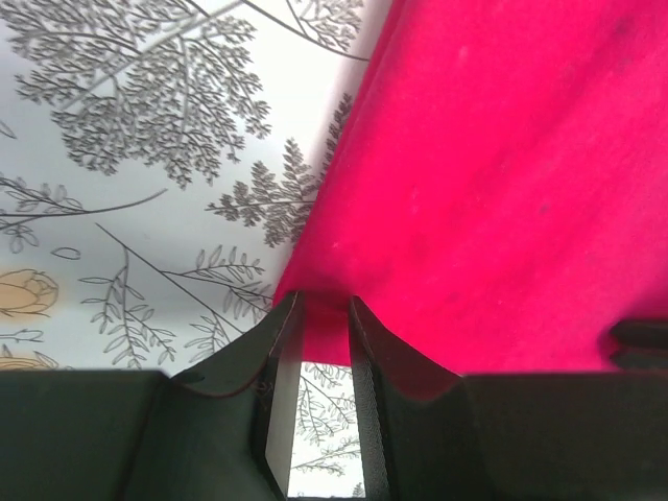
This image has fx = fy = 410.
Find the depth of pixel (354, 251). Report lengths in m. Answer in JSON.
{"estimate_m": 0.145}
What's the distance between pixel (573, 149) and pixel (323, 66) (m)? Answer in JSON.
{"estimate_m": 0.098}
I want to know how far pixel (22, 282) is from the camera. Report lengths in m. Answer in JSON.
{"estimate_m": 0.122}
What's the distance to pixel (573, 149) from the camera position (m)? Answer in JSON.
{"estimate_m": 0.147}
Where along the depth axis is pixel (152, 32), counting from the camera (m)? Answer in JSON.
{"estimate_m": 0.099}
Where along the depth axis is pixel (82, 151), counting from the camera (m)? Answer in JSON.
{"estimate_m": 0.108}
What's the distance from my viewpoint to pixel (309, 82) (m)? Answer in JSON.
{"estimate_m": 0.115}
